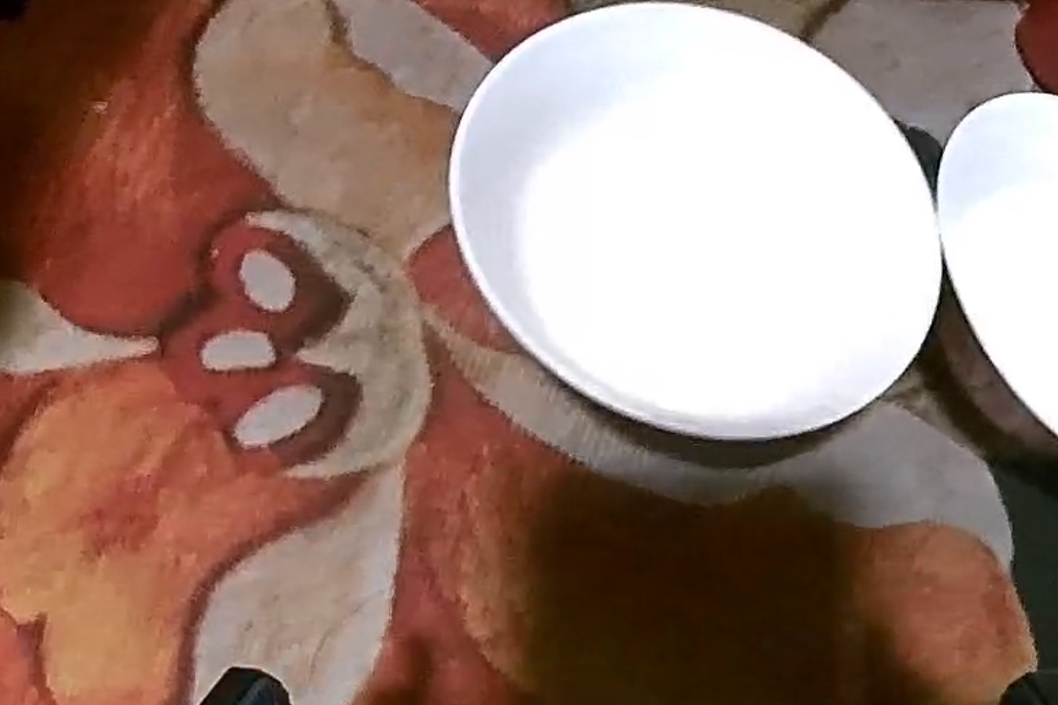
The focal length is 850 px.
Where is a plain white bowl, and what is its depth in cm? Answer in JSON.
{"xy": [691, 213], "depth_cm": 20.8}
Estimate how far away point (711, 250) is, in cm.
20.8
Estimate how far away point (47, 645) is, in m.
0.158
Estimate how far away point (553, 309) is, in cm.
19.4
